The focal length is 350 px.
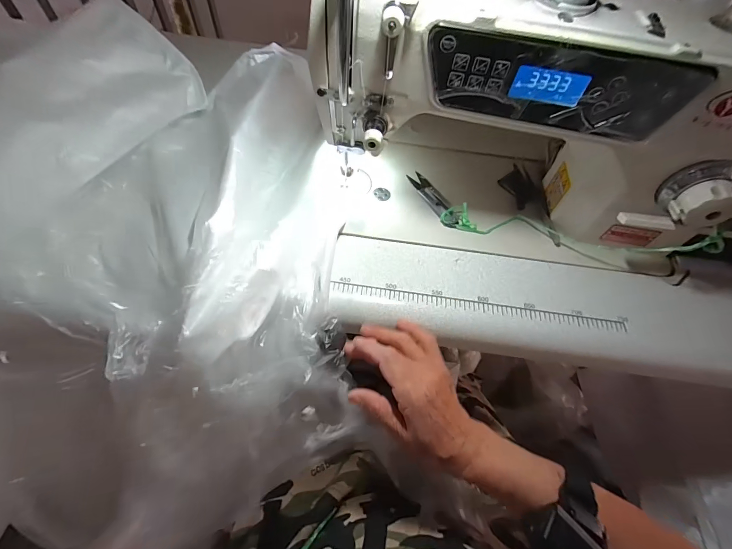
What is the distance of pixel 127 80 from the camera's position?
15.93 inches

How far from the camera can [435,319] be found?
1.191 ft

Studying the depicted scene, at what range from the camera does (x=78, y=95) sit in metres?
0.363

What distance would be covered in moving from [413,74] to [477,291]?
0.220 meters

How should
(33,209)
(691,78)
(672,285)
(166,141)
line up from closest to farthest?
(691,78) < (33,209) < (672,285) < (166,141)

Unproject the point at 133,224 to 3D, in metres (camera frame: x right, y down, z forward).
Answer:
(-0.255, -0.055, 0.383)

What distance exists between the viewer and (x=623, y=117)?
11.20 inches

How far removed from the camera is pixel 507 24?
25.1 cm

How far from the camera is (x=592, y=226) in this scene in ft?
1.286

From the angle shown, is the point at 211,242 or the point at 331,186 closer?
the point at 211,242

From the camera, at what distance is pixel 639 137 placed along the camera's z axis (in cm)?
29.8

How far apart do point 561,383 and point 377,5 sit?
88.8cm

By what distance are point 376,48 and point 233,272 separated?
0.230m

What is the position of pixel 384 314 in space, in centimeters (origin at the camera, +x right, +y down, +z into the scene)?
(2.0, 4.1, 36.3)

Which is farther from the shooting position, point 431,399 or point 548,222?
point 548,222

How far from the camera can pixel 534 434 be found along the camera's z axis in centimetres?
79.9

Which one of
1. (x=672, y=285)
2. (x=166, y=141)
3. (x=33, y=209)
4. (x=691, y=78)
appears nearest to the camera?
(x=691, y=78)

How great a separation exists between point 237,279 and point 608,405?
0.760 meters

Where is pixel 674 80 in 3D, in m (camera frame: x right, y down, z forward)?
(0.229, -0.143, 0.259)

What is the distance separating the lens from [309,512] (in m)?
0.385

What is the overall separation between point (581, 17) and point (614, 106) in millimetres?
72

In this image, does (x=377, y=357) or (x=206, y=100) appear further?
(x=206, y=100)

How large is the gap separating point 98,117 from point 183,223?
151mm
